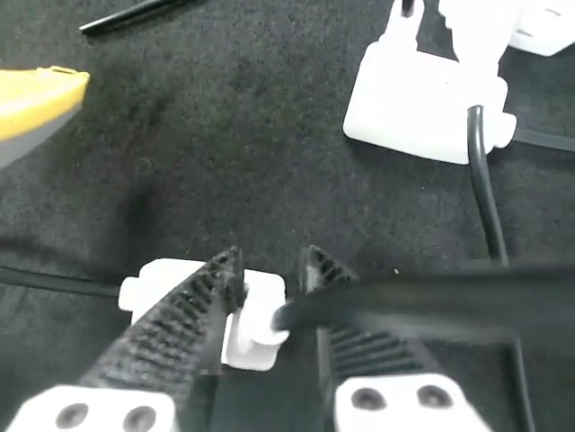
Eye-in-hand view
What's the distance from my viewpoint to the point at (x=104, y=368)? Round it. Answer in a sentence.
The camera sees the point at (x=104, y=368) at a depth of 3 in.
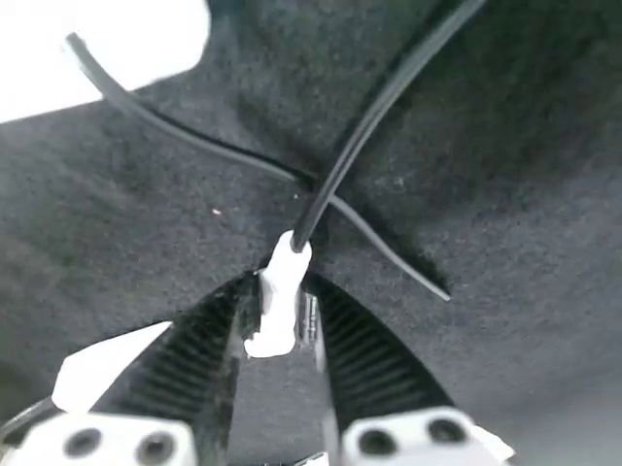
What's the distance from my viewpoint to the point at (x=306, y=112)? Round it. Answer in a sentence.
The camera sees the point at (x=306, y=112) at a depth of 4 in.
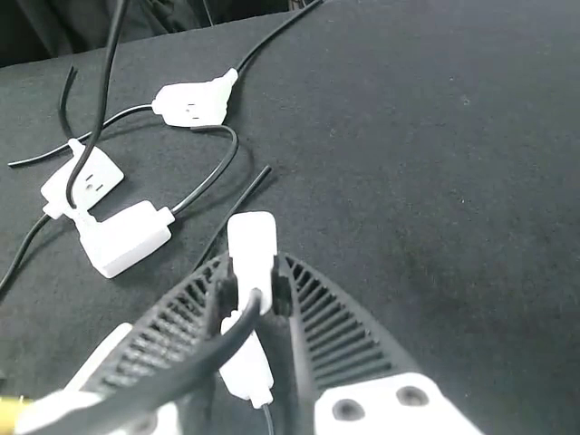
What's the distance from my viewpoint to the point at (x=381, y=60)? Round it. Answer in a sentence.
The camera sees the point at (x=381, y=60) at a depth of 13 in.
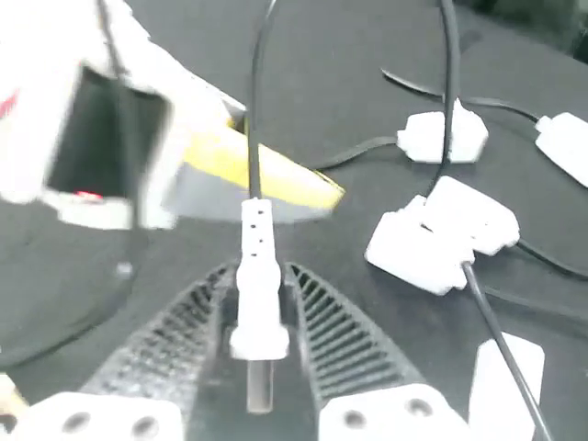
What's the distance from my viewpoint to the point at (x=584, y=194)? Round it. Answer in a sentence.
The camera sees the point at (x=584, y=194) at a depth of 12 in.
